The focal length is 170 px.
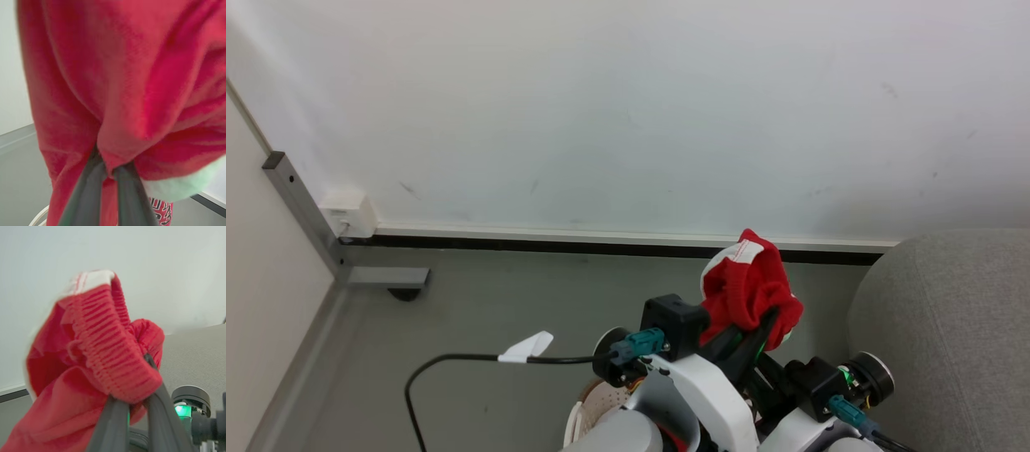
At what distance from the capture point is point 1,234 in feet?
1.57

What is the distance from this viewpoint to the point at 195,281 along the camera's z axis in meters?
1.01

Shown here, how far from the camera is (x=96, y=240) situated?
60.7 cm

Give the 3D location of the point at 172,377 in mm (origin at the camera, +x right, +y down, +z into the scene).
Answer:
(183, 118, 492)

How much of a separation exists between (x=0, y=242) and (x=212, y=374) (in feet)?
2.43

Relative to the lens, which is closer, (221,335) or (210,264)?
(221,335)

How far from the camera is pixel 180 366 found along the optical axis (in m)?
0.55

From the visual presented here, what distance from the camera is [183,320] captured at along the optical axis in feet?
3.82

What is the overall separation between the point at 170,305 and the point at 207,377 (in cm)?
59.4

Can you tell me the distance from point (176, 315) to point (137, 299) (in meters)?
0.40

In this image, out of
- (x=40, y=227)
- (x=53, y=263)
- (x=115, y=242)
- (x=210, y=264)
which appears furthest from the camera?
(x=210, y=264)

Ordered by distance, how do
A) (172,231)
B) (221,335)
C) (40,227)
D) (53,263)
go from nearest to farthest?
(40,227)
(53,263)
(172,231)
(221,335)

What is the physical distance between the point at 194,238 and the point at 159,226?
0.854ft

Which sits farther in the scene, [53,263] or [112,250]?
[112,250]

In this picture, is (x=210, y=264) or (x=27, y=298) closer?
(x=27, y=298)

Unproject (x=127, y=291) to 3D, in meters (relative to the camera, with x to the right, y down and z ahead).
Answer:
(0.068, -0.219, 0.783)

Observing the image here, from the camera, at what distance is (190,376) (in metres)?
0.51

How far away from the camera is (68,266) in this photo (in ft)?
1.98

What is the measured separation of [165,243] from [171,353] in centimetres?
51.6

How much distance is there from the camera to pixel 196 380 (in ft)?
1.62

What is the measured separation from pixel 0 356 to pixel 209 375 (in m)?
0.72

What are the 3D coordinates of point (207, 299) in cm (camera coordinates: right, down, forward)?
(70.7, -29.7, 119.6)

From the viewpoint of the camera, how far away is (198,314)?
124.0 cm
